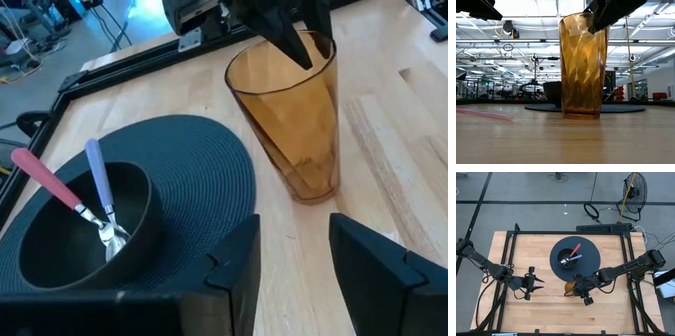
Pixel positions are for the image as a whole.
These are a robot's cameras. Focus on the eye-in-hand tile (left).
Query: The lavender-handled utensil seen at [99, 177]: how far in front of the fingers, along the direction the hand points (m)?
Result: 0.213 m
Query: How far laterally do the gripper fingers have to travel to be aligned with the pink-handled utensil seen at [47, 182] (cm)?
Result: left by 24.8 cm
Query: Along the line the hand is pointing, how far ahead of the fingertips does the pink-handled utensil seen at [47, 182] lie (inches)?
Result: 8.1 in
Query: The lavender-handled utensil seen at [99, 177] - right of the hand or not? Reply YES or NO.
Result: NO
